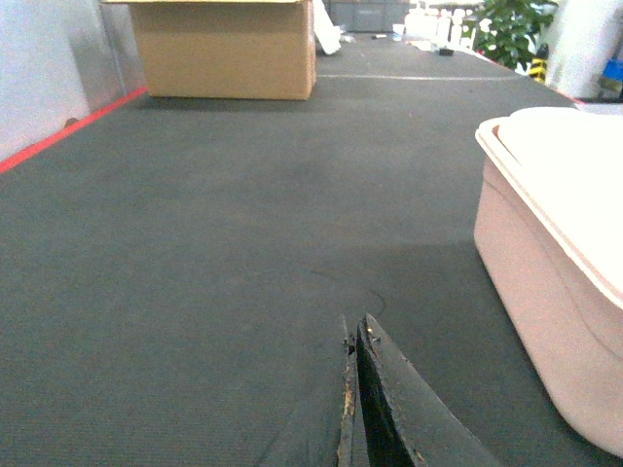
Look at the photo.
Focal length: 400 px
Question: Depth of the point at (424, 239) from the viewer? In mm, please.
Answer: Looks like 503mm.

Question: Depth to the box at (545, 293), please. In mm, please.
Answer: About 294mm from the camera.

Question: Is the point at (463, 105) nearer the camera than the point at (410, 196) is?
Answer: no

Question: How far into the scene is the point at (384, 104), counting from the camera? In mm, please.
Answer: The camera is 1067mm from the point at (384, 104).

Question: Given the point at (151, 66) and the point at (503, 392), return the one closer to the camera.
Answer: The point at (503, 392), I think.

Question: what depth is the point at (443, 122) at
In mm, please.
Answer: Looks like 940mm.

